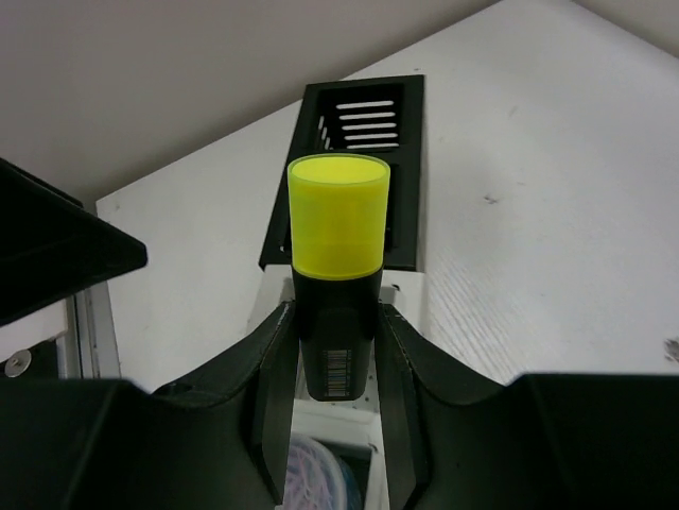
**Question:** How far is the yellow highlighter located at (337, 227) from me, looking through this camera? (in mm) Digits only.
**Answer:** 109

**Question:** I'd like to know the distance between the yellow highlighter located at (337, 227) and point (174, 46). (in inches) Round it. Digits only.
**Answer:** 19

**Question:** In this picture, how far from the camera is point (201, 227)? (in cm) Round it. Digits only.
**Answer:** 49

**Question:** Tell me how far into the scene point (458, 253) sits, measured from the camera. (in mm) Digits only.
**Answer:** 401

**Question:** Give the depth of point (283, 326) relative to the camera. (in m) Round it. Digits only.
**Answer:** 0.12

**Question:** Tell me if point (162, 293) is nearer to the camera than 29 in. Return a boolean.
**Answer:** true

